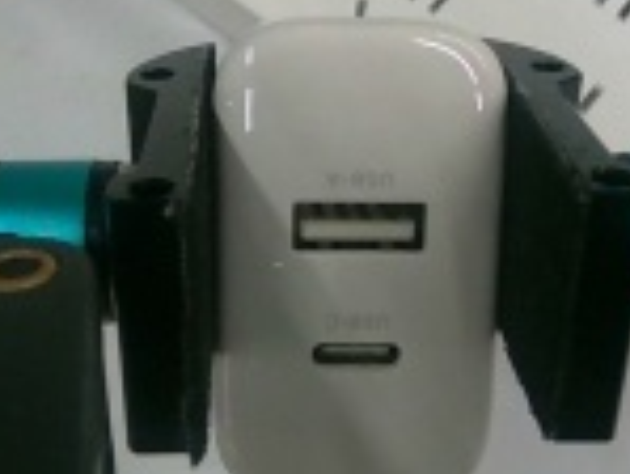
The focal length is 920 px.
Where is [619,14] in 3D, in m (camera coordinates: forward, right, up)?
(0.214, 0.071, 0.052)

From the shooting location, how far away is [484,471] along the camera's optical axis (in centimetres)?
21.8

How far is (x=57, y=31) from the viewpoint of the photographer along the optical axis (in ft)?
0.843

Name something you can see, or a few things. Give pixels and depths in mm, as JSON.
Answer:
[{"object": "white USB charger", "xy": [348, 256], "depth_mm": 91}]

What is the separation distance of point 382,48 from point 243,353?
0.034m

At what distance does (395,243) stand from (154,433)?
2.9 cm

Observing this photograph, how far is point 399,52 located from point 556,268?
26mm

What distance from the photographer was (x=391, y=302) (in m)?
0.091

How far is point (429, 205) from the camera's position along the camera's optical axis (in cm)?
9.0

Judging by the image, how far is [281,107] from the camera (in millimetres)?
90

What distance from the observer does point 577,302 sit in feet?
0.268

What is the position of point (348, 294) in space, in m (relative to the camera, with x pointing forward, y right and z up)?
(0.092, 0.003, -0.005)

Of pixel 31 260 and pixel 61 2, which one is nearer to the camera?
pixel 31 260

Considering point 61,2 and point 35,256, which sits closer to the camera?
point 35,256

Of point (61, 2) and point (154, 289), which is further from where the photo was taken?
point (61, 2)

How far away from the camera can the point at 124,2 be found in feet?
0.846

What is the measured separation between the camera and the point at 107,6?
25.8 cm
